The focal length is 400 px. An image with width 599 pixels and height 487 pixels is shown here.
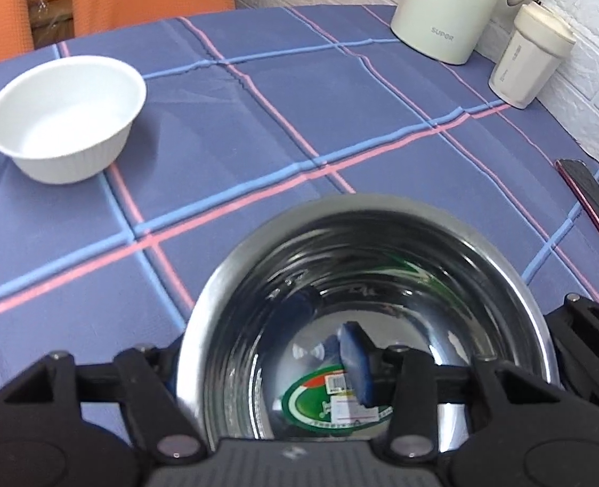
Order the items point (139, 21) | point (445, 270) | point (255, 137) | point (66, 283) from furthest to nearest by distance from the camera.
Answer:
1. point (139, 21)
2. point (255, 137)
3. point (66, 283)
4. point (445, 270)

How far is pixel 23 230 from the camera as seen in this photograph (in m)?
0.210

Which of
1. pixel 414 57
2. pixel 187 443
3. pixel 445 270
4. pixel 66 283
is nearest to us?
pixel 187 443

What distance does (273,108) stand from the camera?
33.7 centimetres

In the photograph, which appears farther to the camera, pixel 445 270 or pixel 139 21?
pixel 139 21

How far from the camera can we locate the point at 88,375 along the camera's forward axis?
8.6 centimetres

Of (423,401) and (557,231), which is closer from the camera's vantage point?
(423,401)

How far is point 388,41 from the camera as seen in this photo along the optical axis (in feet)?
1.636

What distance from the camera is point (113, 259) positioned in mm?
218

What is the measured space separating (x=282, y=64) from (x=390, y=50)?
0.592ft

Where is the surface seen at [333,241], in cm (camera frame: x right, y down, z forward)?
(1.2, -0.1, 14.7)

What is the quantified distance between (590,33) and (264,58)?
1.545 feet

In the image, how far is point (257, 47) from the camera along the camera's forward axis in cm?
39.8

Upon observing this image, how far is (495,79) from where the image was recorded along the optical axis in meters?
0.487

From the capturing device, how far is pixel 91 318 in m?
0.194

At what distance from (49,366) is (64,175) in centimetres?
17.7

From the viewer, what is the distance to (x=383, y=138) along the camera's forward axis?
350 millimetres

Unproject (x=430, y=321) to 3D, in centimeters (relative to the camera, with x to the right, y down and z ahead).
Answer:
(6.0, 3.6, 17.3)

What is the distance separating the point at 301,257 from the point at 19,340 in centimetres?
16.4

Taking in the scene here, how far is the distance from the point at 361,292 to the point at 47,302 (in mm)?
170

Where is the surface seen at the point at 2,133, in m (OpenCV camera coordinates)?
(-0.203, -0.074, 0.208)

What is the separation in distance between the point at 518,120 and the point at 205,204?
43.9 cm

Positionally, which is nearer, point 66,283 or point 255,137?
point 66,283
